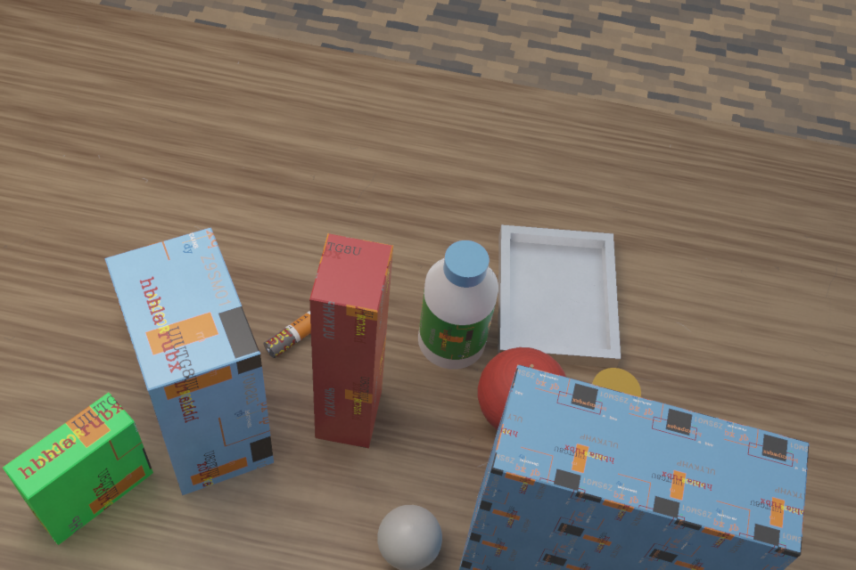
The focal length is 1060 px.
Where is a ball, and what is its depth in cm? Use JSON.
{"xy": [409, 537], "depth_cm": 68.2}
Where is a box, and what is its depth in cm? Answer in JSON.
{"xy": [81, 468], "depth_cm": 65.7}
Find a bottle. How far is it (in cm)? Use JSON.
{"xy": [457, 306], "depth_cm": 73.0}
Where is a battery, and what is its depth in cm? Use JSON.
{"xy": [288, 336], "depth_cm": 78.7}
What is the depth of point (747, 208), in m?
0.901
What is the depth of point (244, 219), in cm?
85.7
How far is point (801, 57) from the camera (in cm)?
210.7
